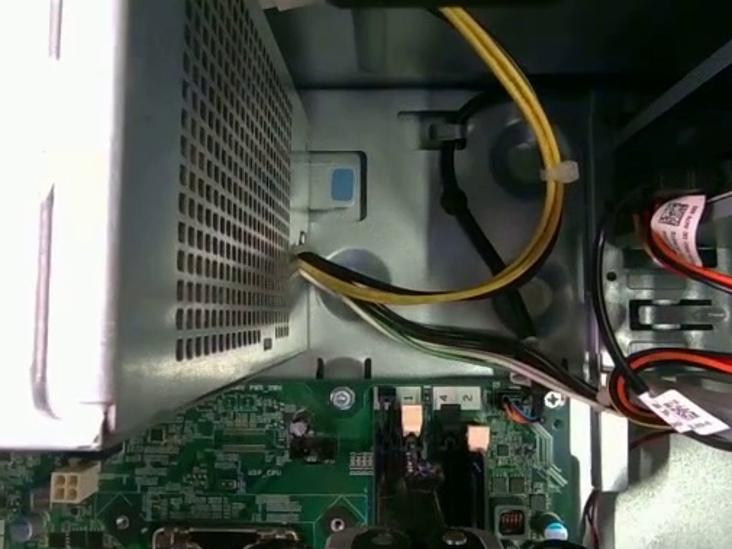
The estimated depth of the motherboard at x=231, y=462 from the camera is 20.0 cm.
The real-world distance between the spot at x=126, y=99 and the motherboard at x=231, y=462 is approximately 16.2 cm.
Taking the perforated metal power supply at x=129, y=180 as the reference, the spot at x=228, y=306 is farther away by 4.2 cm.
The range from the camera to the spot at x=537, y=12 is 15.7 cm.
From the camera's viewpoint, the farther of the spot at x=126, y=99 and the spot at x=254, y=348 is the spot at x=254, y=348.
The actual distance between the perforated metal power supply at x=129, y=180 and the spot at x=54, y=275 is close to 1.3 cm.
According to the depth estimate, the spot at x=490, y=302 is 21.0 cm from the camera.
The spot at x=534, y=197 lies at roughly 21.3 cm from the camera.
